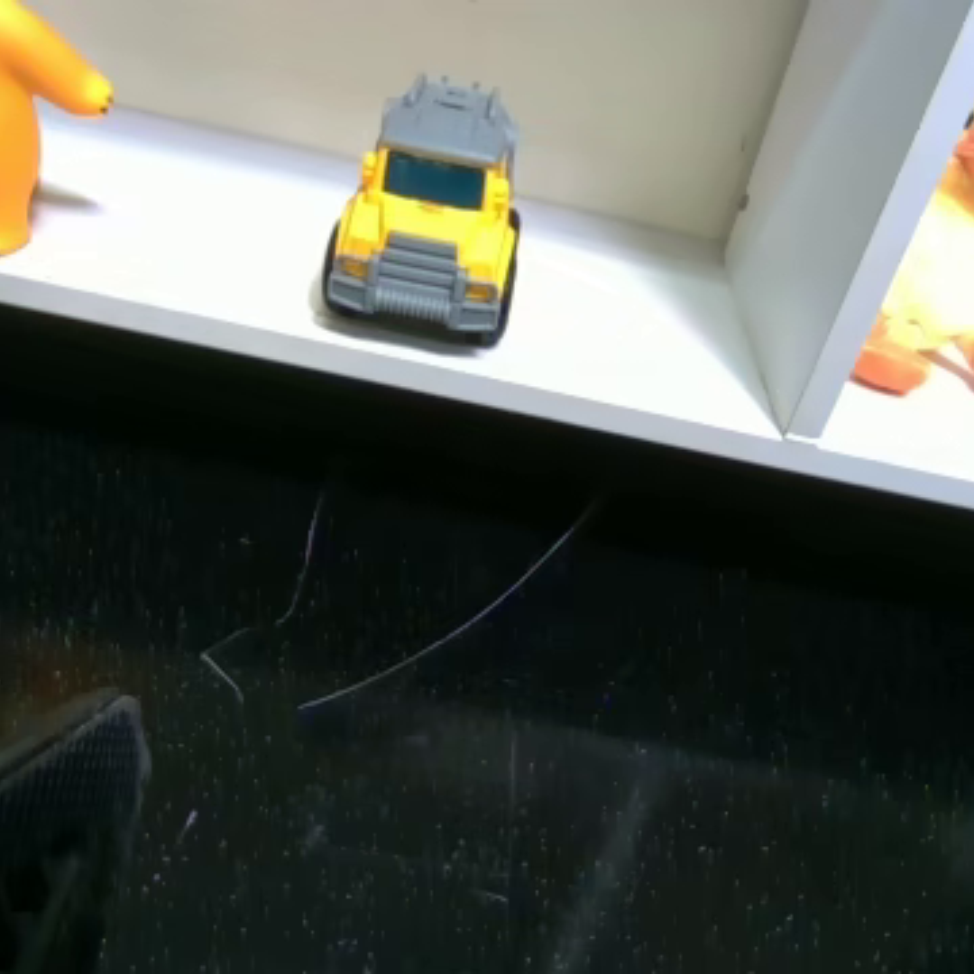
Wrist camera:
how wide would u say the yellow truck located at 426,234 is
54 mm.
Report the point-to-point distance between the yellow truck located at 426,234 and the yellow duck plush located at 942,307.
214 mm.
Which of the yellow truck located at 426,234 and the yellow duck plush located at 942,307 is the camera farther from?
The yellow duck plush.
